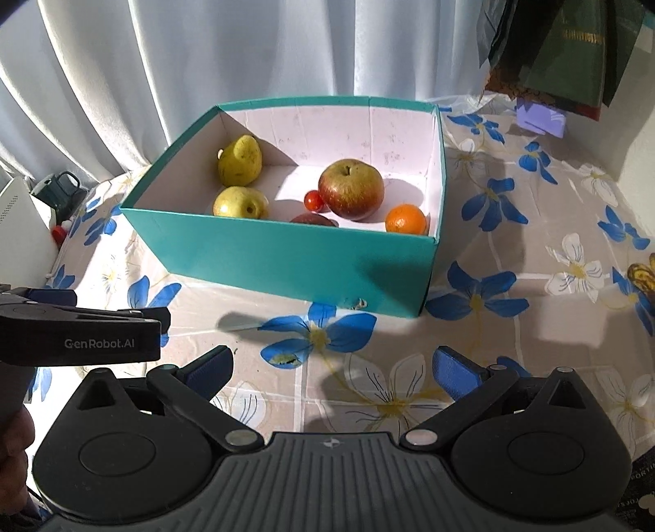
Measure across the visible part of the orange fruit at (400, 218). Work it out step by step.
Real size: about 4.0 cm
Endpoints: (386, 217), (426, 220)
Apparent size = sqrt((426 - 386)^2 + (220 - 217)^2) = 40 px
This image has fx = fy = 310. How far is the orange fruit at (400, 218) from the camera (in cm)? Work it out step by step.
Depth = focal length * real size / apparent size = 310 * 4.0 / 40 = 31.0 cm
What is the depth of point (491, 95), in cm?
44.9
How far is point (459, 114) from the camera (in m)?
0.475
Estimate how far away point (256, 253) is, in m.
0.237
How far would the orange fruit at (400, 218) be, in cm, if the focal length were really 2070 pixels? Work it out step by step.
Depth = focal length * real size / apparent size = 2070 * 4.0 / 40 = 207.0 cm
